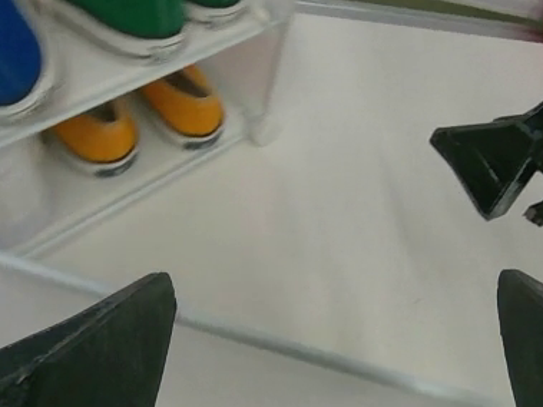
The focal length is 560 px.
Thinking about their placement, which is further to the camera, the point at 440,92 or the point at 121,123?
the point at 440,92

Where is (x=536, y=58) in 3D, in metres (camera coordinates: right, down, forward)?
(0.389, -0.214, 0.780)

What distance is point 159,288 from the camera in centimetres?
14.5

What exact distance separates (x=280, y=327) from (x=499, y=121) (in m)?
0.266

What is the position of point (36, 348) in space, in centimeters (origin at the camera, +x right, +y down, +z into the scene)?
(-4.0, 2.5, 10.1)

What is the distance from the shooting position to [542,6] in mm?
821

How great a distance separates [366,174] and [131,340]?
50.2 cm

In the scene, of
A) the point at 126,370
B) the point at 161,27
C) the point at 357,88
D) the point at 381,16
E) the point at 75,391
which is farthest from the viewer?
the point at 381,16

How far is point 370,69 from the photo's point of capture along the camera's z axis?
0.690 m

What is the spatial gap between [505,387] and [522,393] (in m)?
0.447

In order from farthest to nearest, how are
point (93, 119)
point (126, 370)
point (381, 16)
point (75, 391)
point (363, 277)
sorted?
point (381, 16) > point (363, 277) > point (93, 119) > point (126, 370) > point (75, 391)

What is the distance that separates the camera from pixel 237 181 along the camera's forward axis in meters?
0.569

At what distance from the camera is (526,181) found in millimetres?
324

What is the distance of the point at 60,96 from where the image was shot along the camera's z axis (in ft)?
1.312

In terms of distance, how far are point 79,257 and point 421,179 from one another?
0.360m

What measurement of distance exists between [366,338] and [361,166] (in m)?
0.194

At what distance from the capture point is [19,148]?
42.3 cm

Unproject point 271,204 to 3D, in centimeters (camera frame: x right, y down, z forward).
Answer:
(0.1, 0.1, 56.4)

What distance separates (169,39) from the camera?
41.4cm

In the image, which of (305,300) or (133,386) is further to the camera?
(305,300)

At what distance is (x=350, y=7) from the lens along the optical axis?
29.41 inches

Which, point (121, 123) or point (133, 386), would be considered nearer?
point (133, 386)

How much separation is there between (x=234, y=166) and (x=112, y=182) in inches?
4.67
